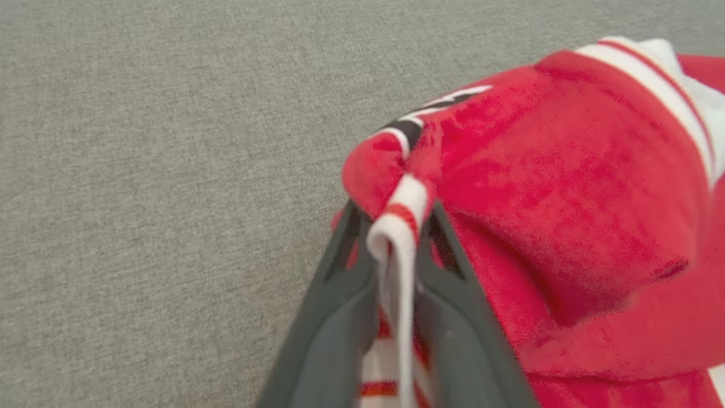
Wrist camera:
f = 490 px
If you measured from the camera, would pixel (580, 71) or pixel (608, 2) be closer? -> pixel (580, 71)
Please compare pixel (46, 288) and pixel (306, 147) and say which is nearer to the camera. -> pixel (46, 288)
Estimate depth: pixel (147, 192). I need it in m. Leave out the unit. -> 0.186
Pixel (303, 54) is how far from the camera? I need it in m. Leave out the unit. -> 0.232
